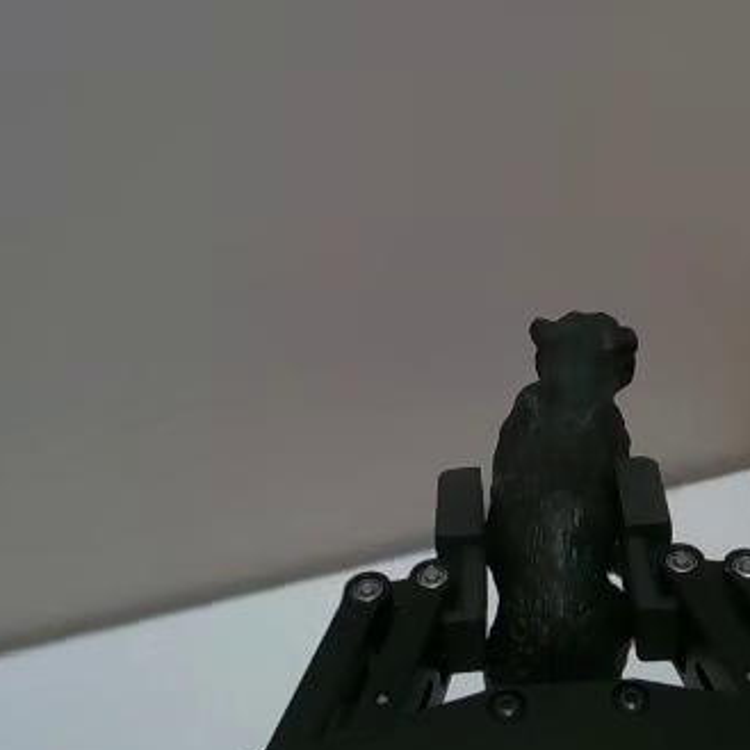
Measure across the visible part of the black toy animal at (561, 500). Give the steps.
Real span ≈ 2.3 cm
Endpoints: (491, 499), (619, 502)
Span in the image = √((619 - 491)² + (502 - 499)²) = 128 px
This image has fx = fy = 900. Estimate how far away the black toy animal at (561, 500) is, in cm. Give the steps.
Distance = focal length × real span / span in the image = 900 × 2.3 / 128 = 16.2 cm
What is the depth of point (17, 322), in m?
0.249
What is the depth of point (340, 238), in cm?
25.6
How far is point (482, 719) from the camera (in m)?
0.118
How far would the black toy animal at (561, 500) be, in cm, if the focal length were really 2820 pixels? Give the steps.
Distance = focal length × real span / span in the image = 2820 × 2.3 / 128 = 50.7 cm
